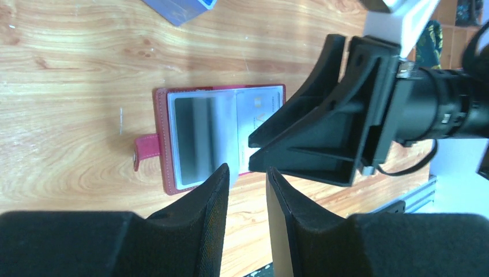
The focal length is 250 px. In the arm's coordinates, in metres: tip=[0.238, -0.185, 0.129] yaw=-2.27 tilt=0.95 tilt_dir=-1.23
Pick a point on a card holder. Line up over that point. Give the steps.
Card holder: pixel (207, 118)
Where the gripper would land: (180, 149)
Offset right in the picture ≈ 0.028 m
Offset up in the picture ≈ 0.031 m
Picture right, in the arm's axes = (cos(yaw), sin(yaw)) = (cos(-2.27), sin(-2.27)) = (-0.644, -0.765)
Picture up, in the arm's axes = (-sin(yaw), cos(yaw)) = (0.765, -0.644)
Move = offset right × picture right + offset up × picture up = 0.028 × (-0.644, -0.765) + 0.031 × (0.765, -0.644) = (0.006, -0.041) m
Target = tip + move = (0.238, -0.185) + (0.006, -0.041) = (0.244, -0.226) m
Length of the move = √(0.006² + (-0.041)²) = 0.041 m
Lined up to begin with (within 0.02 m)? 0.041 ≥ 0.02, so no
